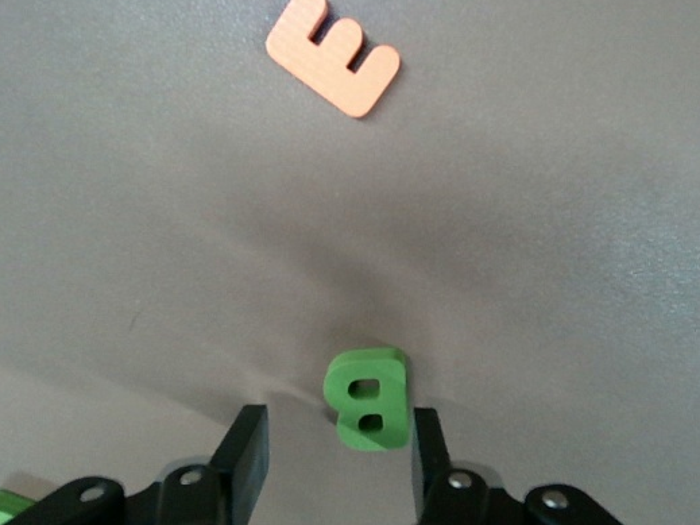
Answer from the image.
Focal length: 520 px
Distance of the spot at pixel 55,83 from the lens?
~146 mm.
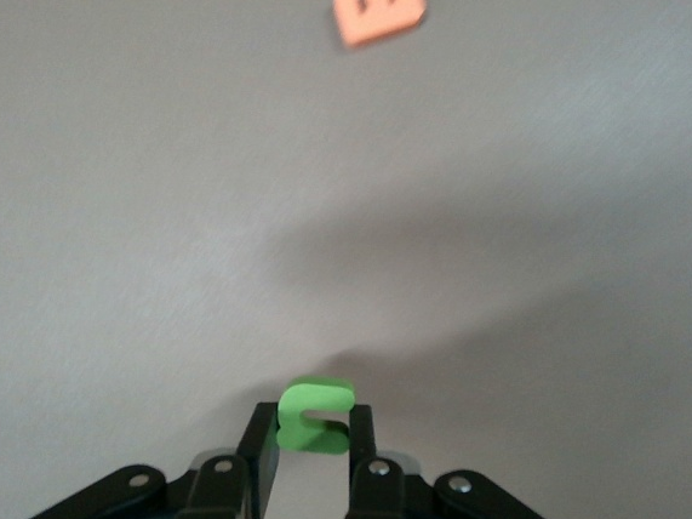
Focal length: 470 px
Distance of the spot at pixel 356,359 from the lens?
~191 mm.
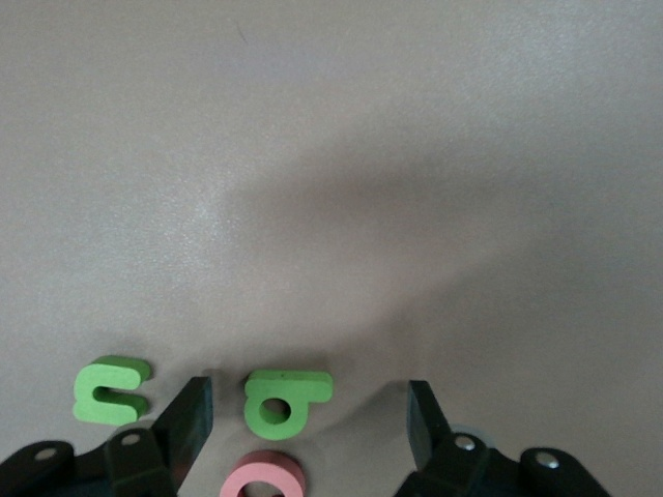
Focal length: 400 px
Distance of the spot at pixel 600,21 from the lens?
~144 mm.
